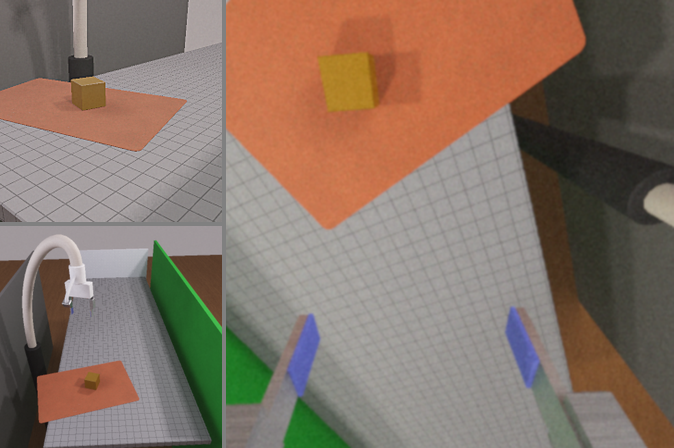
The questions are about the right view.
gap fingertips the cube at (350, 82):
0.28 m
